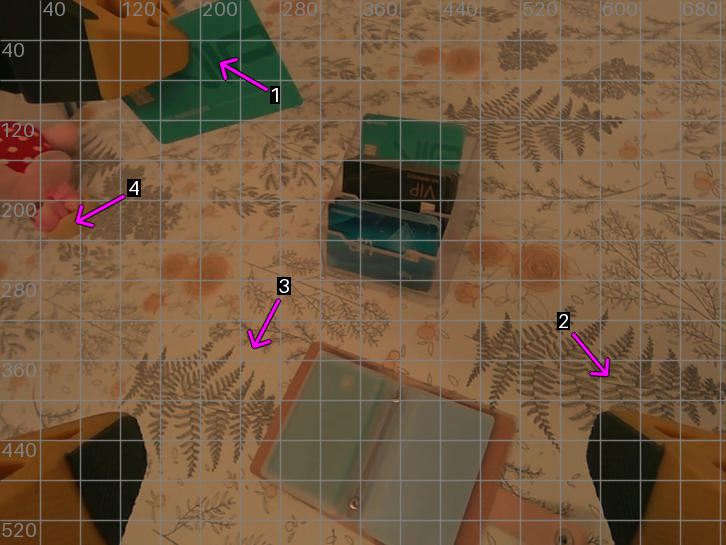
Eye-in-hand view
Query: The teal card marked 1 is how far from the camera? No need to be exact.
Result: About 20 cm.
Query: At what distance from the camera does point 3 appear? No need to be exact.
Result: About 37 cm.
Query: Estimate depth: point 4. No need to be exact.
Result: About 49 cm.
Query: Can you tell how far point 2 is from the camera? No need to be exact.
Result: About 29 cm.
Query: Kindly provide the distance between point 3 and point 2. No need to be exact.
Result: About 26 cm.
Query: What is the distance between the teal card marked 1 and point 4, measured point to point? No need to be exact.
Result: About 38 cm.
